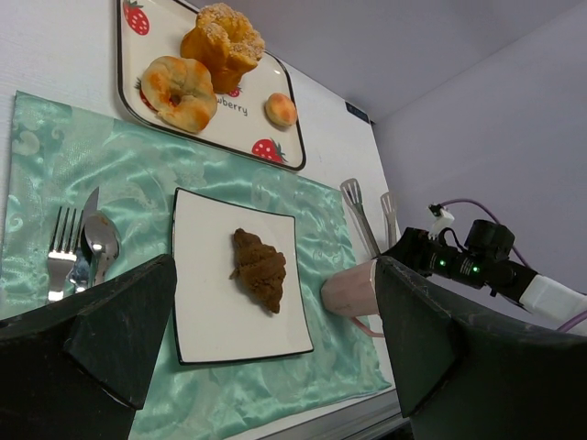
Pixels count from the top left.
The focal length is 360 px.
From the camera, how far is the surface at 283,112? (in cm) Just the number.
66.2

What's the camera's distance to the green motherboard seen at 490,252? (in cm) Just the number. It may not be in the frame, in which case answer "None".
None

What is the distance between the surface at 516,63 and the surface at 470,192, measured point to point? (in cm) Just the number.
31.2

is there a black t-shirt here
no

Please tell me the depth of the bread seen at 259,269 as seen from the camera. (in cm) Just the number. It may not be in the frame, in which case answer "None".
48.0

